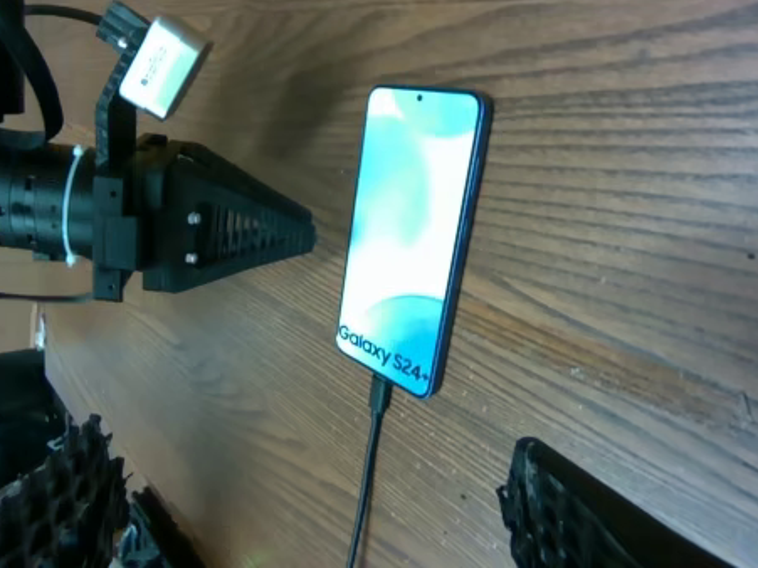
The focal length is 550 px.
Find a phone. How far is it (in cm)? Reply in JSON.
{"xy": [426, 123], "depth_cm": 26.9}
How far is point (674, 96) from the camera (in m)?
0.197
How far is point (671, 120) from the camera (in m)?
0.198
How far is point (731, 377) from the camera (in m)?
0.191
